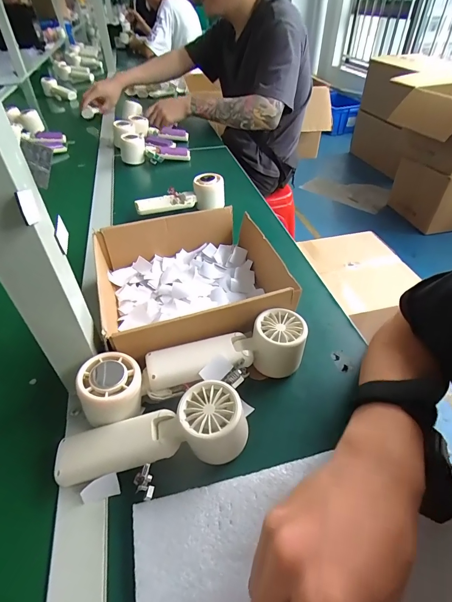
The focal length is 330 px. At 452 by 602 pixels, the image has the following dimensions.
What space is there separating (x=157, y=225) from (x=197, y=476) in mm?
333

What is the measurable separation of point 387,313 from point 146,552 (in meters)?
0.94

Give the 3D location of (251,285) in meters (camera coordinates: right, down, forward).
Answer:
(0.036, -0.021, 0.463)

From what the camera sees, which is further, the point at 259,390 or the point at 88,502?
the point at 259,390

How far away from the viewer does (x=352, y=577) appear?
0.15 meters

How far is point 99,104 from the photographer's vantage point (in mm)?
1134

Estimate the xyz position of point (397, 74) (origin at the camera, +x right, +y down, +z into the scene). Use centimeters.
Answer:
(104.9, -138.6, 203.9)

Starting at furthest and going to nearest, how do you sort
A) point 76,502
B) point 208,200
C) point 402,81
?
point 402,81, point 208,200, point 76,502

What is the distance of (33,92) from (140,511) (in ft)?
6.95

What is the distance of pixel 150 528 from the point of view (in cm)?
25.5

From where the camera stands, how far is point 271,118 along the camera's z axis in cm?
93.1

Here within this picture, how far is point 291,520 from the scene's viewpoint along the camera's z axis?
0.578 ft

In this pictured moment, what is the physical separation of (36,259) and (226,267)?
0.912 ft

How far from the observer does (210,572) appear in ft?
0.78

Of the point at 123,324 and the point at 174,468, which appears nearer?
the point at 174,468

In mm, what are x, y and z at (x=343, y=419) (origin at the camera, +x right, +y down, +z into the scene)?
(115, 116, 328)

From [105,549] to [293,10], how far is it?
1.28m

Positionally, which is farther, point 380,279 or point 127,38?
point 127,38

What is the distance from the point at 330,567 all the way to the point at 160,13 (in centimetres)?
272.5

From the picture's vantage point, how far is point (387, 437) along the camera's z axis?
21.2cm

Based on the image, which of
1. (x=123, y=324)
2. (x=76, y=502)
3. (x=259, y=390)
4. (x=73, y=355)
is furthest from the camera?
(x=123, y=324)

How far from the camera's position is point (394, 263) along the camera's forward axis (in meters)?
1.17

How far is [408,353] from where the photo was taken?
0.30 m
